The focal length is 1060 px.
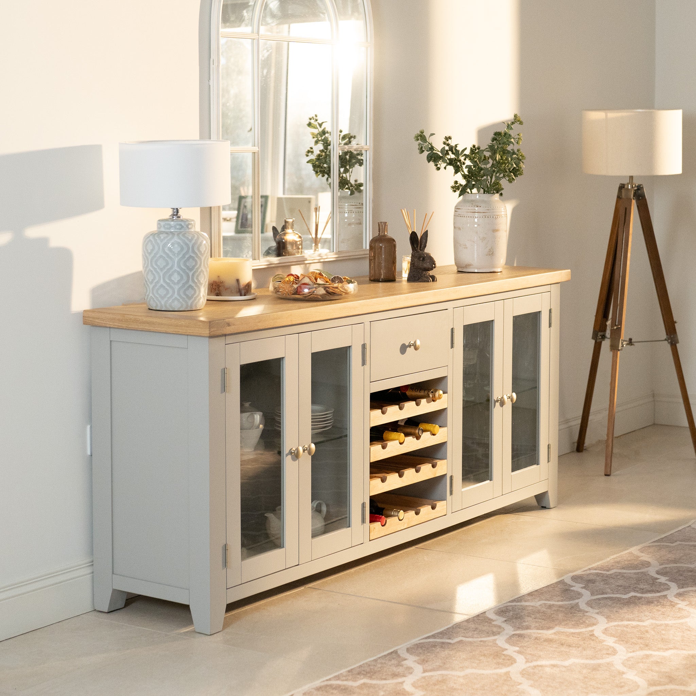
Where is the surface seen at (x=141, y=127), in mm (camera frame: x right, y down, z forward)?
(-641, -683, 3271)

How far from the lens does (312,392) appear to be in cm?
327

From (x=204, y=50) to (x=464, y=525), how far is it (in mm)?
2044

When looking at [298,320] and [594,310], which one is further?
[594,310]

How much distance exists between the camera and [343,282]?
3.46 meters

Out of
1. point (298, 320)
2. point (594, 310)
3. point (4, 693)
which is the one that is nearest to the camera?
point (4, 693)

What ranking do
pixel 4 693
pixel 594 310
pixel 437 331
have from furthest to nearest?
pixel 594 310
pixel 437 331
pixel 4 693

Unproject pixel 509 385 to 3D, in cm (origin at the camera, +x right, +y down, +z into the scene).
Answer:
(63, 15, 412)

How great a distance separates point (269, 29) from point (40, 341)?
4.39 ft

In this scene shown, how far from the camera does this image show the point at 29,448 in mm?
3064

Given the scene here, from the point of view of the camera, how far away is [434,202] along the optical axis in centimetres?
446

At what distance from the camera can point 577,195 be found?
5336mm

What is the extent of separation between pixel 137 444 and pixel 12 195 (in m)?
0.79

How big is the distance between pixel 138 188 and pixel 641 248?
365cm

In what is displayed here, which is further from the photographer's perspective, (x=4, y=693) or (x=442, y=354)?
(x=442, y=354)

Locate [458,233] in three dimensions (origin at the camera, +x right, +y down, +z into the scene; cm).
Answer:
(44, -45, 417)

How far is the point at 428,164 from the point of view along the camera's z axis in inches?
174

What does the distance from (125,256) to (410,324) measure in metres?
0.99

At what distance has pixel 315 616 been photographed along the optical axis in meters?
3.17

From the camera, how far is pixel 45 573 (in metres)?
3.13

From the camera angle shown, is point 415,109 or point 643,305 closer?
point 415,109

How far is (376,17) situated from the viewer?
4.07 m

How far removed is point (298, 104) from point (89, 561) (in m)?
1.71
